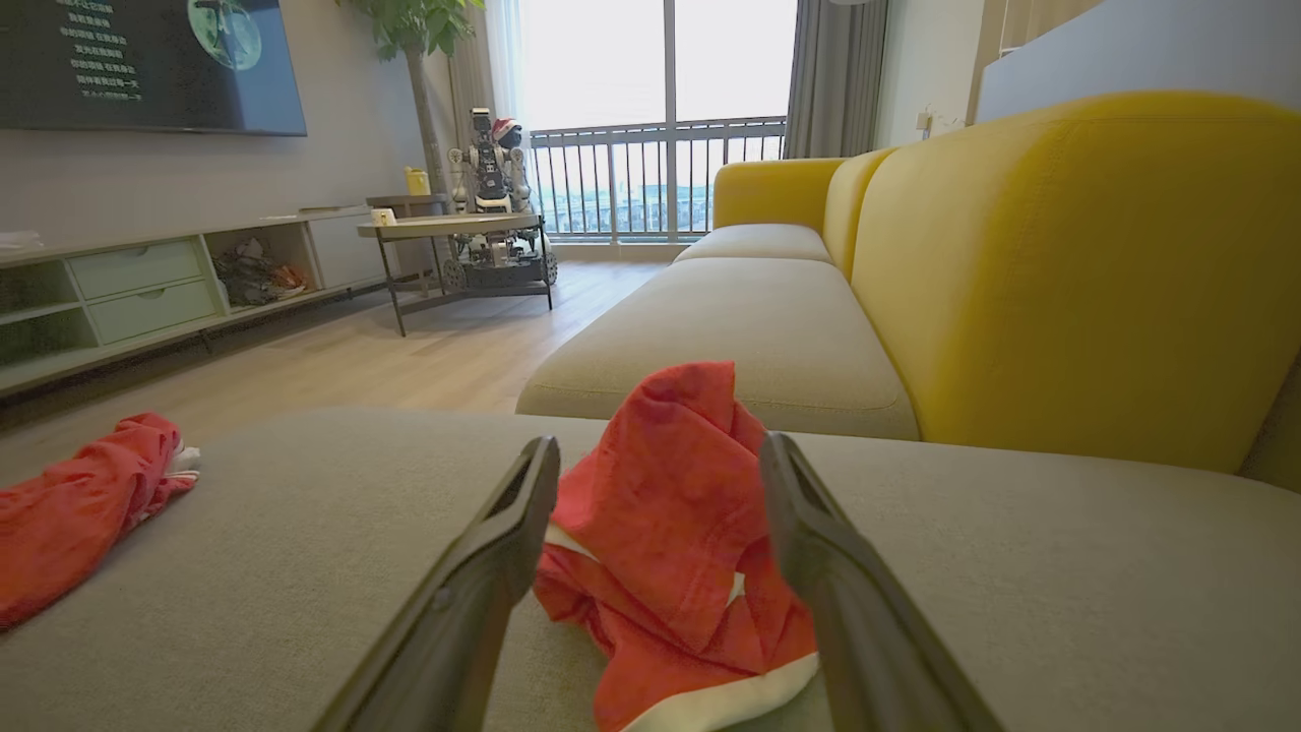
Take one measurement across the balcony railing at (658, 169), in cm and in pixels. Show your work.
Actual span ≈ 75.4 cm
Opposite edges: (656, 124), (663, 241)
Span in pixels = √((663 − 656)² + (241 − 124)²) = 117 px
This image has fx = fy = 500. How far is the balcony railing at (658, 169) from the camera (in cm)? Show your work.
Distance = focal length × actual span / span in pixels = 500 × 75.4 / 117 = 322.2 cm
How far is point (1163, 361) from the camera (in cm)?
42.9
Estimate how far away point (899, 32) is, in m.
2.290
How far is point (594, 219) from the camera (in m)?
3.587
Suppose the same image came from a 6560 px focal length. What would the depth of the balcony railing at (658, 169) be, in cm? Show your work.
Distance = focal length × actual span / span in pixels = 6560 × 75.4 / 117 = 4227.6 cm
